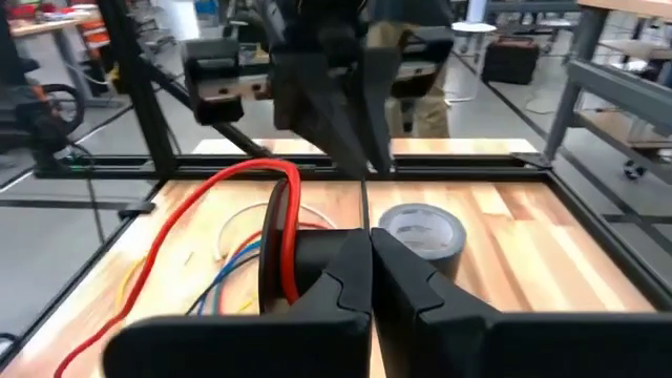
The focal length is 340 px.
What's the camera depth reading for the surface at <651, 114>?
a) 2.70 m b) 1.27 m c) 5.76 m d) 0.59 m
Answer:
b)
Tell me if the surface at <669, 245> is farther away than the surface at <412, 149>.
a) No b) Yes
Answer:
b)
Would you say the surface at <80, 124> or the surface at <633, 125> is farther from the camera?
a) the surface at <80, 124> b) the surface at <633, 125>
Answer:
a)
Assess if the surface at <217, 299> is at a larger distance from the camera than the surface at <69, 23>.
a) Yes b) No
Answer:
b)
